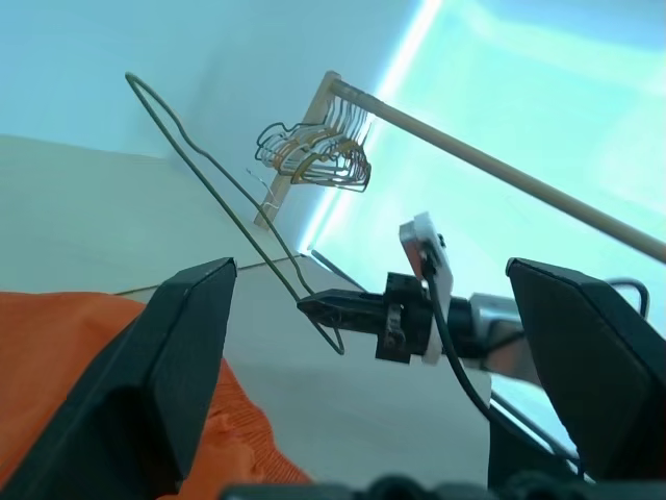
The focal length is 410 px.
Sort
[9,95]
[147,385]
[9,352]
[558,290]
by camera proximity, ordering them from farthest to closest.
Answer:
[9,95] > [9,352] > [558,290] > [147,385]

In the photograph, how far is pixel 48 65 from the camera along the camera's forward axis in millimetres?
612

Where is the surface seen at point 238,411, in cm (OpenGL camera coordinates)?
(-7.3, -12.4, -31.3)

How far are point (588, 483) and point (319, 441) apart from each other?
32.4 cm

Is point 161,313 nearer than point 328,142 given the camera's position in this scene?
Yes

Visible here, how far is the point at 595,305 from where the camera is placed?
0.239 feet

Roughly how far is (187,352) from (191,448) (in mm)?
18

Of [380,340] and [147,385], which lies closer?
[147,385]

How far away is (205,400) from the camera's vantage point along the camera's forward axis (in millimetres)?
81

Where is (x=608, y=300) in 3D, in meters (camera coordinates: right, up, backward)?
(0.050, -0.009, -0.074)

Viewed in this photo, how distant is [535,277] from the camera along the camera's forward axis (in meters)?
0.094

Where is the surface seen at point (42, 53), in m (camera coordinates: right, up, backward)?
(-0.431, 0.290, -0.596)

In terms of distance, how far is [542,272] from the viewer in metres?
0.091

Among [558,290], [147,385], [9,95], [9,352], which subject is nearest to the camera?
[147,385]

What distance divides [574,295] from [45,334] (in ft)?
1.027

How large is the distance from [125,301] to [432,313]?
242 millimetres

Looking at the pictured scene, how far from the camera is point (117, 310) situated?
1.031ft

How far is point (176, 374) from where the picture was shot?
0.069m

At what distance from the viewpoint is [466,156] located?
2.275ft

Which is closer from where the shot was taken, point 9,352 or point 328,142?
point 9,352

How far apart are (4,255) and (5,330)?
154mm

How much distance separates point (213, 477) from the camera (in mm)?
248

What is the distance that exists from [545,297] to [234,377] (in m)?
0.304
